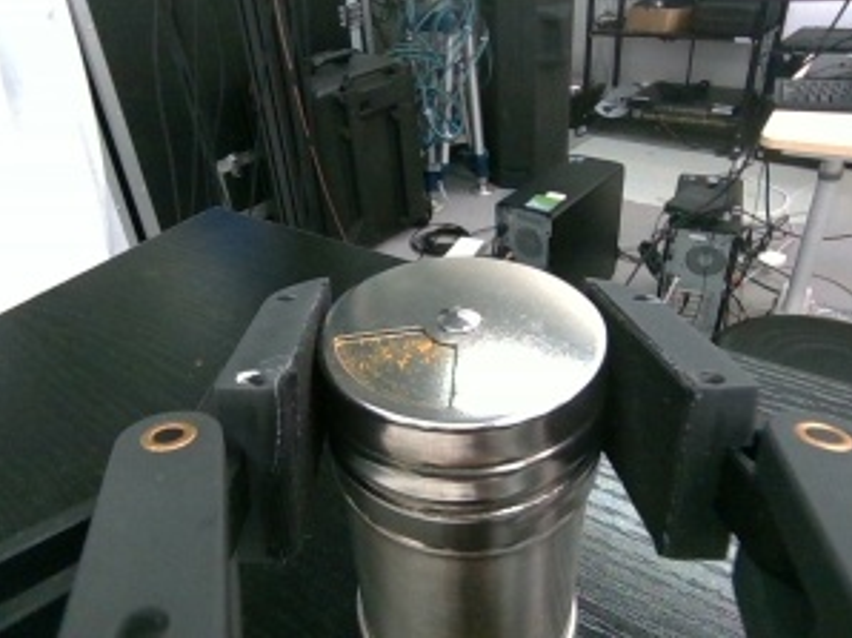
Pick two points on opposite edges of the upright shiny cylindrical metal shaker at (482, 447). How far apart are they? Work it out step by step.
Real span ≈ 3.5 cm
Edge pixels: (327, 447), (598, 447)
Apparent span = 598 - 327 = 271 px
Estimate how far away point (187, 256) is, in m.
0.288
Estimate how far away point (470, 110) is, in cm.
228.3
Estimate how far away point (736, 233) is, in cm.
139.3
